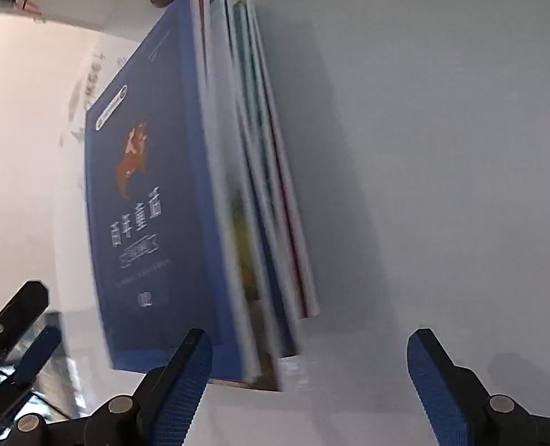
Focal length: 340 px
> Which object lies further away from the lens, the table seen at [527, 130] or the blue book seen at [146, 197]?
the blue book
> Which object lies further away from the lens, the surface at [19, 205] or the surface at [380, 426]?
the surface at [19, 205]
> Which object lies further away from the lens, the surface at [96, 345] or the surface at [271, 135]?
the surface at [96, 345]
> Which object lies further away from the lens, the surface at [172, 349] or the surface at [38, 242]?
the surface at [38, 242]
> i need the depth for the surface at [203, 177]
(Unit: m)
~0.137 meters
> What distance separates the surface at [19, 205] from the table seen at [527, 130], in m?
~1.597 meters
